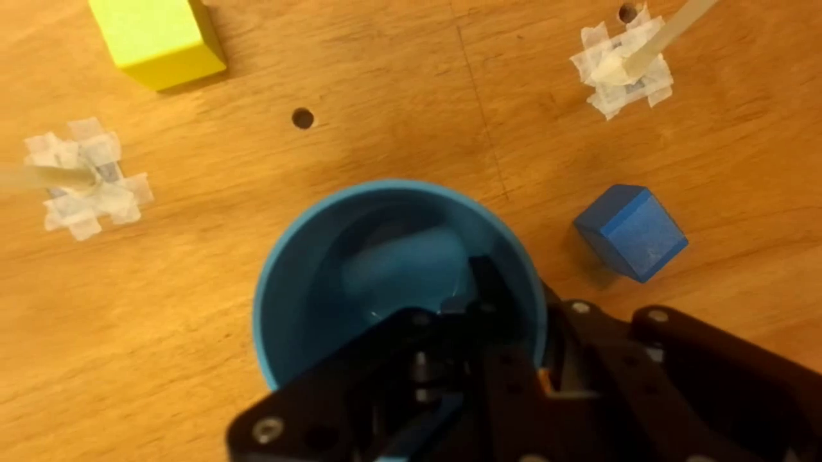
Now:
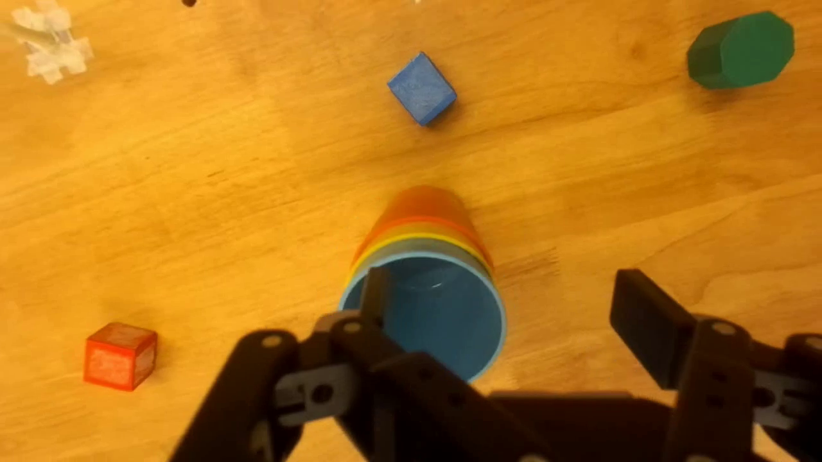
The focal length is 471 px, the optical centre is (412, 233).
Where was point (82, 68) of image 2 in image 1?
[134, 215]
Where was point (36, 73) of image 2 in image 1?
[58, 226]
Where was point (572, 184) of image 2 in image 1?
[784, 328]
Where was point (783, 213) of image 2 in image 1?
out of view
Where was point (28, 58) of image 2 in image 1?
[47, 204]
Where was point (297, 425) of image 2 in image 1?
on the gripper
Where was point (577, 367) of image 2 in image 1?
out of view
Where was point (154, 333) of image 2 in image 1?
out of view
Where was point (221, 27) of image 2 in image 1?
[347, 155]
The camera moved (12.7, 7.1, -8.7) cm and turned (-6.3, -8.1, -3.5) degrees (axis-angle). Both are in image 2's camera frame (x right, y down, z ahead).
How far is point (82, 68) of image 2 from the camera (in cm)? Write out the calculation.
Match in image 1: (134, 215)
Lens distortion: small
Without the rotation = (134, 215) rotated by (6.3, 8.1, 3.5) degrees = (218, 152)
Parallax in x = 218 − 82 = 136 px
Pixels from centre = 218 − 412 = -194 px
Depth = (focal length × move right − pixels from centre × move ahead) / parallax = (471 × 12.7 − (-194) × (-8.7)) / 136 = (5981.7 − 1687.8) / 136 = 4293.9 / 136 = 31.6 cm
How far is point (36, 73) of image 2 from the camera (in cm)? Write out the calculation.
Match in image 1: (58, 226)
Lens distortion: small
Without the rotation = (58, 226) rotated by (6.3, 8.1, 3.5) degrees = (152, 159)
Parallax in x = 152 − 36 = 116 px
Pixels from centre = 152 − 412 = -260 px
Depth = (focal length × move right − pixels from centre × move ahead) / parallax = (471 × 12.7 − (-260) × (-8.7)) / 116 = (5981.7 − 2262) / 116 = 3719.7 / 116 = 32.1 cm
